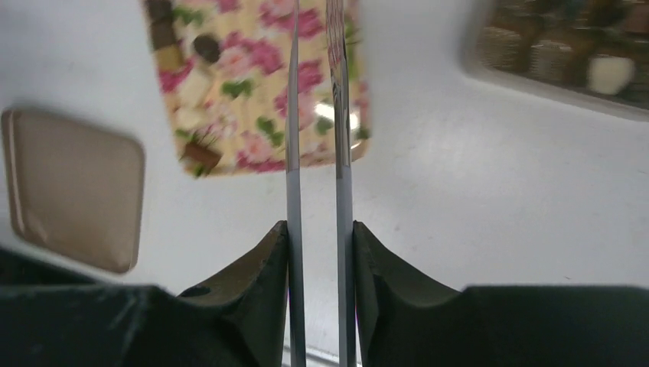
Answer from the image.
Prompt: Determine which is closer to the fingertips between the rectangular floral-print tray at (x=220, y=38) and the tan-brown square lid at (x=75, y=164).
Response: rectangular floral-print tray

